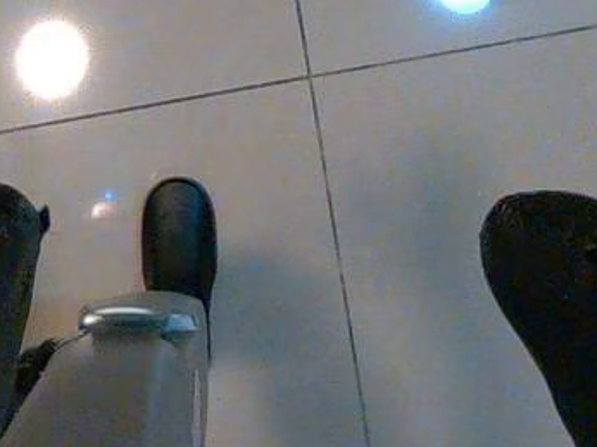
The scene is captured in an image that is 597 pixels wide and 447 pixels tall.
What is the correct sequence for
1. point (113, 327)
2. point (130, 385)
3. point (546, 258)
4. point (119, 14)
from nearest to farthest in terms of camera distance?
point (546, 258) → point (130, 385) → point (113, 327) → point (119, 14)

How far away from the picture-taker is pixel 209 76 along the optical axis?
0.617 metres

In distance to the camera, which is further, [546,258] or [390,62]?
[390,62]

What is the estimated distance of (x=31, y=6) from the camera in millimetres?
588

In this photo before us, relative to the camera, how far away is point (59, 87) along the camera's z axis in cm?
60.5

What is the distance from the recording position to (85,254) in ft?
2.127

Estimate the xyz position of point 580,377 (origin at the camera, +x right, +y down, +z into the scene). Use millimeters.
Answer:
(33, 18, 89)

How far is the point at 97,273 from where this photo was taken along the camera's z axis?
2.136 ft

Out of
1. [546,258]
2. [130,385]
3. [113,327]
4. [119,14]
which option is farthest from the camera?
[119,14]

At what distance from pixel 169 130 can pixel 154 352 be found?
0.356 meters

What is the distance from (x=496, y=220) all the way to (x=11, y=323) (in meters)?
0.069

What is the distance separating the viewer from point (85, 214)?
63.8 cm

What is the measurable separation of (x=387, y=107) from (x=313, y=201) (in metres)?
0.108

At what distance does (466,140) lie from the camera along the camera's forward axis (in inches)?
25.78

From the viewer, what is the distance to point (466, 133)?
0.654 meters

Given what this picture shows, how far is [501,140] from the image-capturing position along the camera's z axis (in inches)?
25.97

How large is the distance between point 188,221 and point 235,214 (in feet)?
0.143

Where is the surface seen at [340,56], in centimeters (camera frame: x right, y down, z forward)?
(3.7, -15.0, 62.7)

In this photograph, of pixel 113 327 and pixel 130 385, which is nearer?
pixel 130 385

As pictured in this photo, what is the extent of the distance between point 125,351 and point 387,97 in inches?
16.19

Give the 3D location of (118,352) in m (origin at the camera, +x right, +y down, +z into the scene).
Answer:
(-0.076, 0.054, 0.294)

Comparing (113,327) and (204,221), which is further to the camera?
(204,221)

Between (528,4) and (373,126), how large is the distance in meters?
0.177
